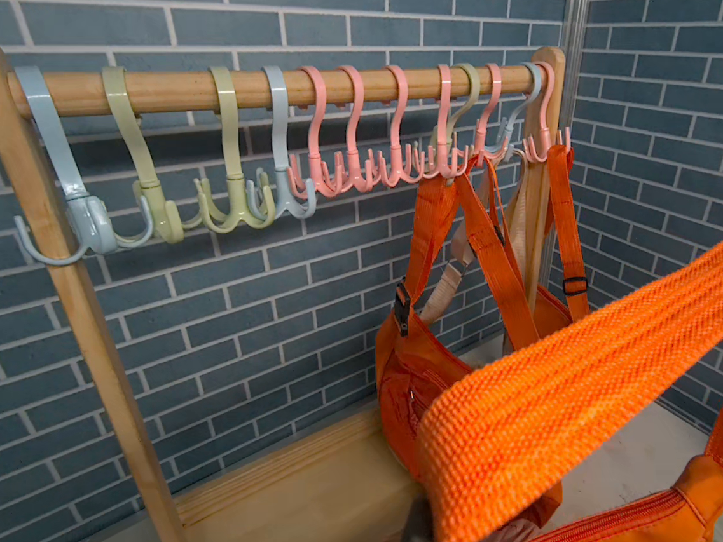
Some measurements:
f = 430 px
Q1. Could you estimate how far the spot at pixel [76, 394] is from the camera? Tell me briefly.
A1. 0.620m, roughly.

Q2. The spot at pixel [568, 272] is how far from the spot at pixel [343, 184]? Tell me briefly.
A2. It comes to 0.308m.

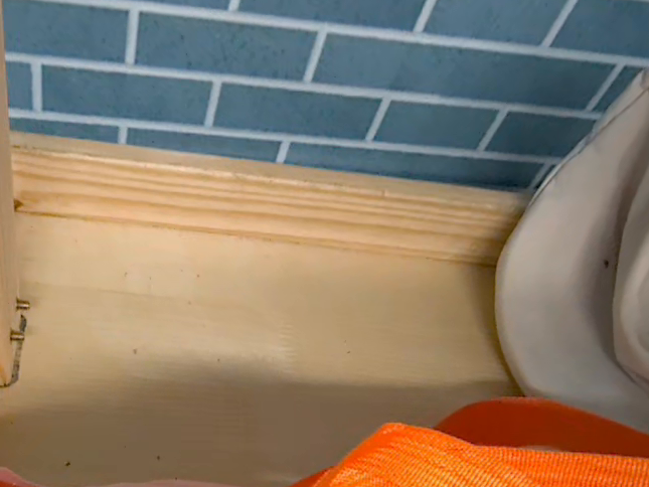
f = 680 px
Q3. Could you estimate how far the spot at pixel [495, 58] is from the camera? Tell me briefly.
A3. 0.534m, roughly.

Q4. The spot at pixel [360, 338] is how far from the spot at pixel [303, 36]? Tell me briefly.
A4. It comes to 0.189m.

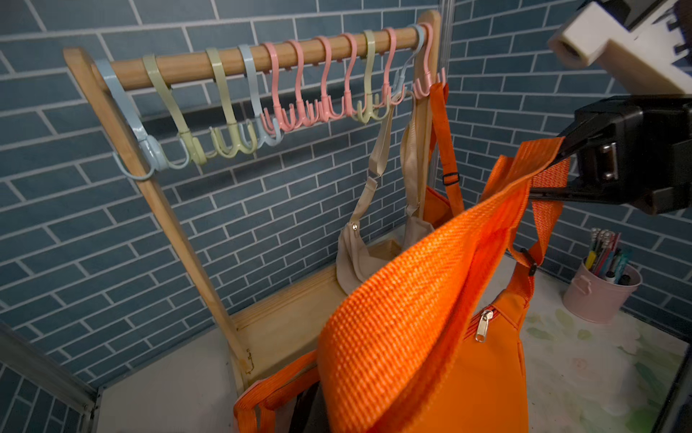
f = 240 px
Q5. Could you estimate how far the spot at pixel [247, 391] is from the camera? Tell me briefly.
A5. 0.445m, roughly.

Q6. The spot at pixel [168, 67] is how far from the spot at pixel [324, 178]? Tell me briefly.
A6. It comes to 0.452m.

